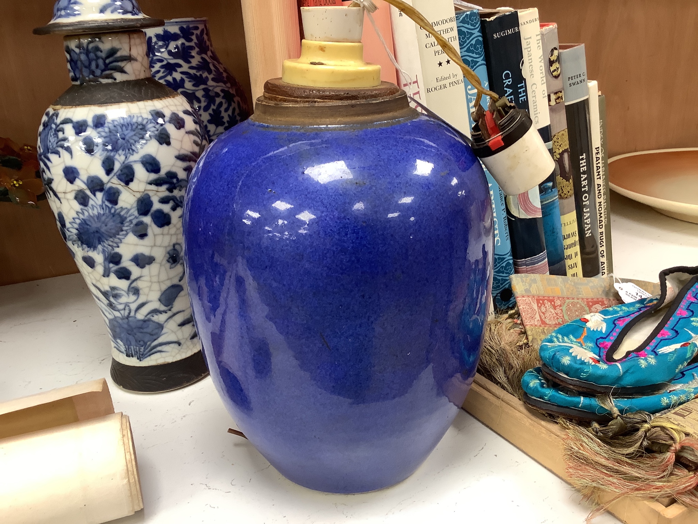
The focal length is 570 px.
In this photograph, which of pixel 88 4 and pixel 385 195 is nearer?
pixel 385 195

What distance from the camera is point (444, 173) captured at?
18.1 inches

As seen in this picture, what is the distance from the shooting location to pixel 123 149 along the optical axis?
0.63 metres

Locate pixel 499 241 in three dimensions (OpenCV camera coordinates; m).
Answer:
(0.21, -0.03, 0.82)

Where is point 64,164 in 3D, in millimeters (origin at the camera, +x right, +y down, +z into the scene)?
(-312, -107, 628)

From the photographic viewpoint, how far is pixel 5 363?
2.75 ft

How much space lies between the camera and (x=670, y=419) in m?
0.55

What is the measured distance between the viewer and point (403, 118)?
0.50 meters

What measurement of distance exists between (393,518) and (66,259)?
851mm

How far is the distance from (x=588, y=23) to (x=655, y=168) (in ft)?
1.20

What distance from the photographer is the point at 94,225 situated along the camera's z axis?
2.14 ft

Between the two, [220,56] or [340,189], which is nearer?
[340,189]

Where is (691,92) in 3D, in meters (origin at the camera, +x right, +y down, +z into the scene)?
(0.83, -0.41, 1.38)

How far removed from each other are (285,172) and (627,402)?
16.3 inches

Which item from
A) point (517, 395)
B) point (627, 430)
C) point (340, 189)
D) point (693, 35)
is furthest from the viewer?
point (693, 35)

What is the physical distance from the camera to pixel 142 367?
0.75 meters

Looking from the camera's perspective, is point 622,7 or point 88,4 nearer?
point 88,4

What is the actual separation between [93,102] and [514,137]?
1.49 feet

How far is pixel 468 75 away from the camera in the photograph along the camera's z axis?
0.53 meters

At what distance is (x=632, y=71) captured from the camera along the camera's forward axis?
1.31 metres

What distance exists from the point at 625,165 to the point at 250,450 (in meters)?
1.08

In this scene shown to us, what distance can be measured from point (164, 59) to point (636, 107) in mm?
1088

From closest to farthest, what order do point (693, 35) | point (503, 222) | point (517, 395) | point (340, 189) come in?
point (340, 189) < point (517, 395) < point (503, 222) < point (693, 35)
